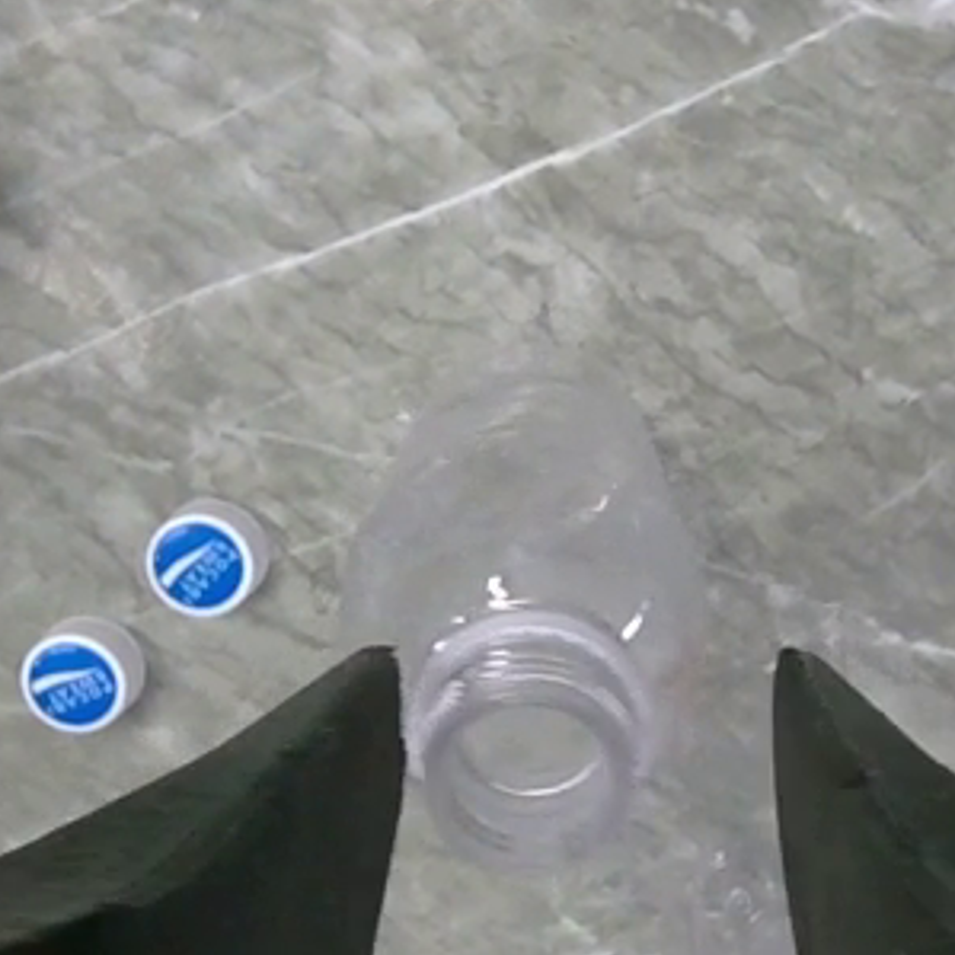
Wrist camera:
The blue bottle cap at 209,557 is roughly 3.3 centimeters across.
